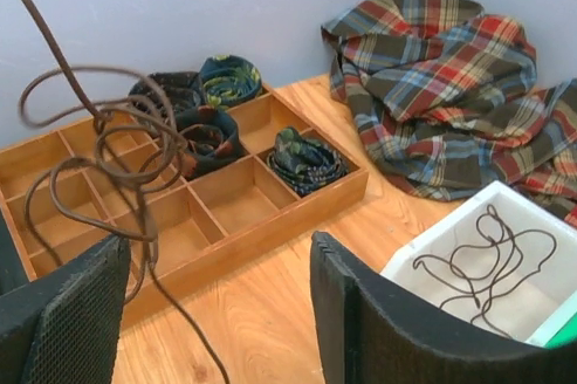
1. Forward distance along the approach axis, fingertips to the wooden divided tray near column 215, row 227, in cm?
approx. 19.7 centimetres
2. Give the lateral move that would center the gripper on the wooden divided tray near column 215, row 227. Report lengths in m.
left: 0.019 metres
